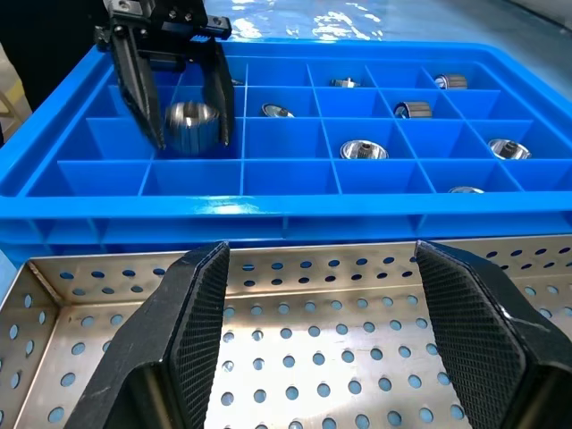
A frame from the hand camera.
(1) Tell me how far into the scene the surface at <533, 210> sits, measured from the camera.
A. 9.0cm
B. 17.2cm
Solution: B.
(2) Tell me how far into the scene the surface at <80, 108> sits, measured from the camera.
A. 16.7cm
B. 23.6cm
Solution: B.
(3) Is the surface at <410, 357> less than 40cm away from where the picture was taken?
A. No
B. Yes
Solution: B.
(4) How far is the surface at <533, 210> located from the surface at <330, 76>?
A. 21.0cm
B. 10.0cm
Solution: A.
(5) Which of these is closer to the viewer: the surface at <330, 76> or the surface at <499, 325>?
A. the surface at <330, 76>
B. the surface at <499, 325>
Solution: B.
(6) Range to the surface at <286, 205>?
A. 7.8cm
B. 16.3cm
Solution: B.
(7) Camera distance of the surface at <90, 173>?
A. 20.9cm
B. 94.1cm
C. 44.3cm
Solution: A.
